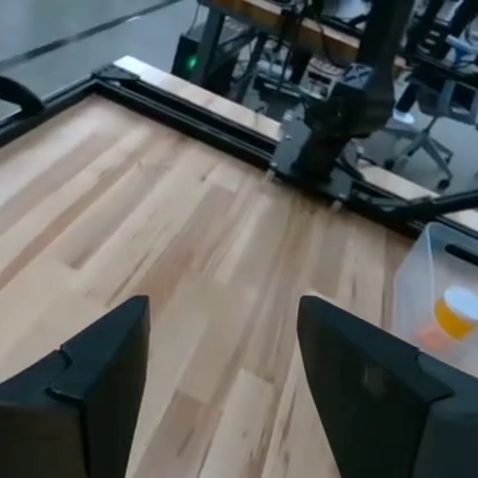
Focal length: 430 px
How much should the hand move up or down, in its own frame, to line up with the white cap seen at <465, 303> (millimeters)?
Down by 155 mm.
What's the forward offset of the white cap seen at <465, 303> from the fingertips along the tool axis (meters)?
0.299 m.
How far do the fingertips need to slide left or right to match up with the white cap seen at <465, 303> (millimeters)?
Right by 272 mm.
